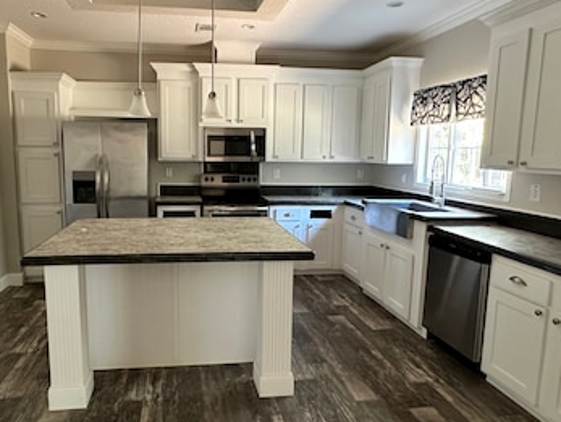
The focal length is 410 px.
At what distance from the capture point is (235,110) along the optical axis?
4740 mm

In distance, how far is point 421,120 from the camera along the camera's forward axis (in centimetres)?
442

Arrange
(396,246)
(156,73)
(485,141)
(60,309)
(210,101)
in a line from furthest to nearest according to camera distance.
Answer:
(156,73) > (396,246) > (485,141) > (210,101) > (60,309)

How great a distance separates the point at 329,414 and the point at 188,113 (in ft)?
11.5

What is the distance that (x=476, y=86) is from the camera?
3.66 metres

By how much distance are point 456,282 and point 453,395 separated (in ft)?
2.49

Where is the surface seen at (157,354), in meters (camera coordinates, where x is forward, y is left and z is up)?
(2.75, 0.87, -0.99)

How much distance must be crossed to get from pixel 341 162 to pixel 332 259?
1273mm

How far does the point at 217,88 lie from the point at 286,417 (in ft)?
11.7

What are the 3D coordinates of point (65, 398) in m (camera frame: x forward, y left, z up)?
(2.26, 1.26, -1.09)

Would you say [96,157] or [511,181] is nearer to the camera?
[511,181]

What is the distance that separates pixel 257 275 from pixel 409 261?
1.53 meters

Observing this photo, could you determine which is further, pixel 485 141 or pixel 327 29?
pixel 327 29

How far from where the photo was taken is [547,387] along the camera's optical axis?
2.45 m

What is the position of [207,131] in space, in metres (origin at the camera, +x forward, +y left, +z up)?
(4.81, 0.90, 0.94)

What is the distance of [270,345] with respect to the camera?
100 inches

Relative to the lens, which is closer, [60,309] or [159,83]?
[60,309]

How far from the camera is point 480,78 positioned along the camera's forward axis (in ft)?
11.9

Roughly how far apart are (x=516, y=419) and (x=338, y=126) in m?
3.48

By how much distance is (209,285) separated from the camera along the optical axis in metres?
2.72

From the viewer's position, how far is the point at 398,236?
3.84 m

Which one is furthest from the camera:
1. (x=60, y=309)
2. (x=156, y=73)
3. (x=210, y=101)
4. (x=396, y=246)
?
(x=156, y=73)

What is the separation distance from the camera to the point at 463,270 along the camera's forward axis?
3.04 m
